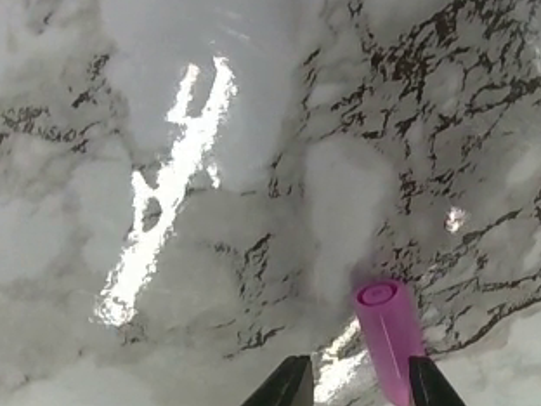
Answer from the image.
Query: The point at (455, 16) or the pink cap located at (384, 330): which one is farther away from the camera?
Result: Farther: the pink cap located at (384, 330)
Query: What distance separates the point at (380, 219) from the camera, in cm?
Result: Close to 14.5cm.
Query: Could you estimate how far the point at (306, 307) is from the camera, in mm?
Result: Depth: 157mm.
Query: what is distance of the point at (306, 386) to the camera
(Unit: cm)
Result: 13.3cm or so.
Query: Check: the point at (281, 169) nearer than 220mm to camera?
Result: Yes.
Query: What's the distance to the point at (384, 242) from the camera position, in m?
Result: I'd estimate 0.147m.
